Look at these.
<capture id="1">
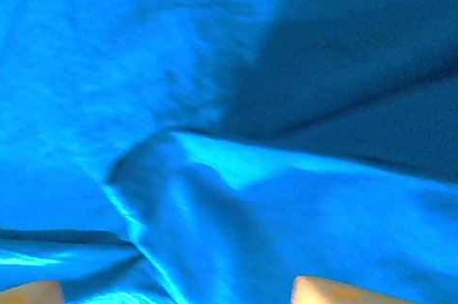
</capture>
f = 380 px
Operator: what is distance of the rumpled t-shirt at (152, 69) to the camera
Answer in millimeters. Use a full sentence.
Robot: The distance between the lens and the rumpled t-shirt at (152, 69) is 154 mm.
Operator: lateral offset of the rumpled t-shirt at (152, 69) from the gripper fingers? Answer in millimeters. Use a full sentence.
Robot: The lateral move that lines the hand up with the rumpled t-shirt at (152, 69) is 9 mm left.
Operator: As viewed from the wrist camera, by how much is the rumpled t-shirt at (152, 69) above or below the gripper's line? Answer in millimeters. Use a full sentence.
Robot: According to the wrist camera, the rumpled t-shirt at (152, 69) sits relative to the claw's center line at 38 mm up.
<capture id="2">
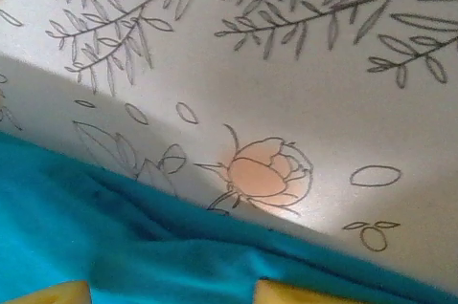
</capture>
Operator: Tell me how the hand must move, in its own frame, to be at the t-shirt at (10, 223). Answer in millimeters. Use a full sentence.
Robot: For the jaws to reach the t-shirt at (10, 223), they need to travel 49 mm left, 7 mm up and 21 mm forward.
